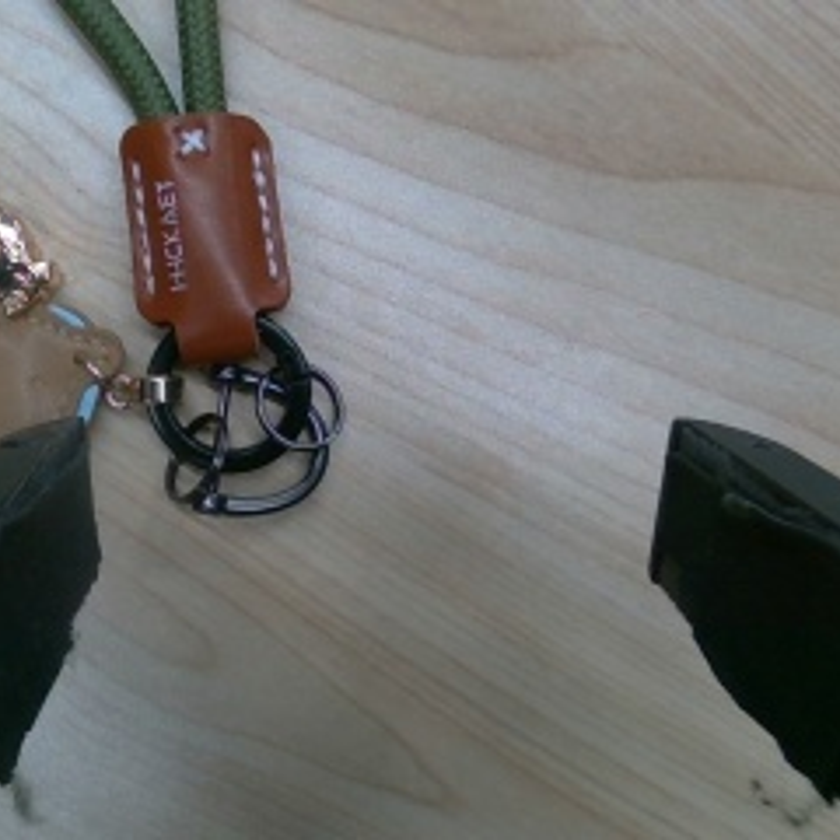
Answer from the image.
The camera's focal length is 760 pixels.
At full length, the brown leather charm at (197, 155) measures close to 3.9 cm.
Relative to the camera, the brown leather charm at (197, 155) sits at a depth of 12.1 cm.
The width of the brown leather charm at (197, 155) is 2.4 cm.
